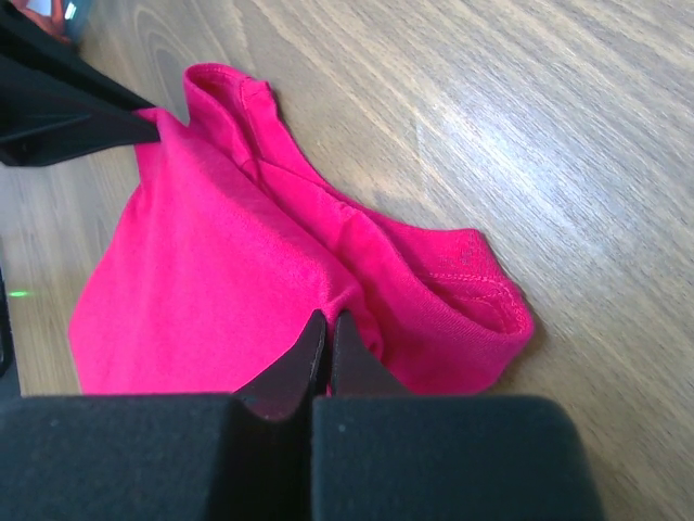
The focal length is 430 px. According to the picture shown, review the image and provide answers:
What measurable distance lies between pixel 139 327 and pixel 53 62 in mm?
155

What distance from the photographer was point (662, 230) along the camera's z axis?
126 millimetres

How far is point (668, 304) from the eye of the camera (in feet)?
0.41

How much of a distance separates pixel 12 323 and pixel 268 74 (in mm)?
461

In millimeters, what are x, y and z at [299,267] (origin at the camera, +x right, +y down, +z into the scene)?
(-20, 2, 175)

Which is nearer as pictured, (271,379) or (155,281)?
(271,379)

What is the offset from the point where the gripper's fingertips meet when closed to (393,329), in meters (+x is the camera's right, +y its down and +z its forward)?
(0.022, 0.006, 0.017)

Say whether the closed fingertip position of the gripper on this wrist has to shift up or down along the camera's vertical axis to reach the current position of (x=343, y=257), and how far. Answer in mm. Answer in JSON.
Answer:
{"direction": "up", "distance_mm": 22}

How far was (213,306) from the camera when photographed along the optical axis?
0.756ft

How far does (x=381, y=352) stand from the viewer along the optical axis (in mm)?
166

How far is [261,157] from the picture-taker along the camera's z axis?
0.23m

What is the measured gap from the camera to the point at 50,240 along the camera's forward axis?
0.43 m

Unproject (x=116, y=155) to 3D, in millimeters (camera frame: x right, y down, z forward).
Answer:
(-192, -89, 352)

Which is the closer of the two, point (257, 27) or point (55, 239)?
point (257, 27)

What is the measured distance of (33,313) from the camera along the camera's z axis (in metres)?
0.45

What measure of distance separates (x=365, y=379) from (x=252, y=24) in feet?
0.79

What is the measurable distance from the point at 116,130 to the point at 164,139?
28 millimetres

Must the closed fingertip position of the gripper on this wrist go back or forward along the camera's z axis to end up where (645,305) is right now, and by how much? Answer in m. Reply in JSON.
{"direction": "back", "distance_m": 0.022}

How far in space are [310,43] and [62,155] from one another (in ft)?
0.51

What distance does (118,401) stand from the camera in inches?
1.35

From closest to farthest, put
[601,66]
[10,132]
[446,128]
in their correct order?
[601,66] → [446,128] → [10,132]

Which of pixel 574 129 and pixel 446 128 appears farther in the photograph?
pixel 446 128

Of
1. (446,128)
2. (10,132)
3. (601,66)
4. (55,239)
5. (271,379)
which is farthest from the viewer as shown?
(55,239)

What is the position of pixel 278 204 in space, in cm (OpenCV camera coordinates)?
(-3.5, -3.0, 21.5)

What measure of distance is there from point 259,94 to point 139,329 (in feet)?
0.53

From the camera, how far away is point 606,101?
0.450 ft

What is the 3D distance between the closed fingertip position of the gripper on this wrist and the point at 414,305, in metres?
0.03
